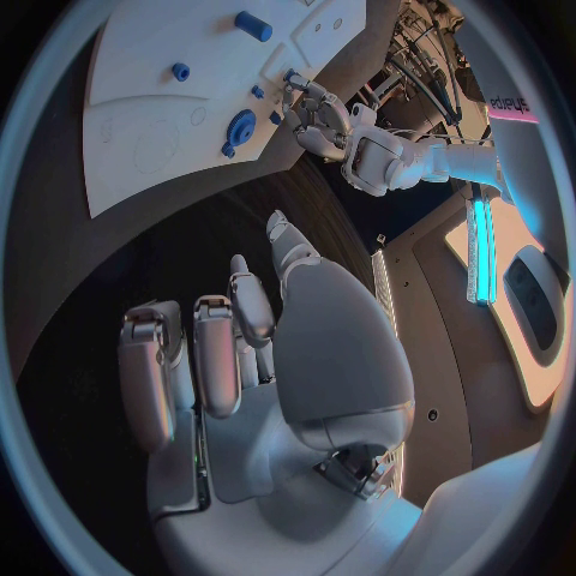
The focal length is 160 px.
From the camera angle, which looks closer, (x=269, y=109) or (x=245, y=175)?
(x=269, y=109)

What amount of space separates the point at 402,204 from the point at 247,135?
2949 millimetres

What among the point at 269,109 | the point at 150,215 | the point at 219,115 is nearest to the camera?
the point at 219,115

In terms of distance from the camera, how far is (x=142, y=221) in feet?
0.645

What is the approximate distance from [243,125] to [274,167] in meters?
0.386

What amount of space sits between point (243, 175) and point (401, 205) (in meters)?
2.864

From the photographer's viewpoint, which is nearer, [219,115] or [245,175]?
[219,115]

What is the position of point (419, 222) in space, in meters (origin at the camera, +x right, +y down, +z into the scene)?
(2.297, -0.881, 2.074)

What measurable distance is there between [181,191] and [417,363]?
1738 millimetres

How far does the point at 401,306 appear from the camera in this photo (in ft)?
5.120

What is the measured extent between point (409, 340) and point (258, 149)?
1.722 m

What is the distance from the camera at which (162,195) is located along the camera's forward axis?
0.674ft

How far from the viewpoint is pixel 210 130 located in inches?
7.23

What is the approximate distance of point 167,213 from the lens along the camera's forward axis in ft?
0.811

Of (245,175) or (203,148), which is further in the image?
(245,175)

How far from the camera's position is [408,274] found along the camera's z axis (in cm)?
173.4

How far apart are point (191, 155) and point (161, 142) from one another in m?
0.067

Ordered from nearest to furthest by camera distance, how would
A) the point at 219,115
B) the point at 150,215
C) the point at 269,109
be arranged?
the point at 219,115 < the point at 150,215 < the point at 269,109

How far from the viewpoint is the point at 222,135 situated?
21.3cm

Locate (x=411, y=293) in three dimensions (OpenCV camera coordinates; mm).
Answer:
(1492, 54, 1544)

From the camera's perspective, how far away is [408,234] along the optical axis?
2.143 metres

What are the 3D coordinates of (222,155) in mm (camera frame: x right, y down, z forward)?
(-117, -204, 259)

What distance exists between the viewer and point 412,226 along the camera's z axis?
219.0 cm
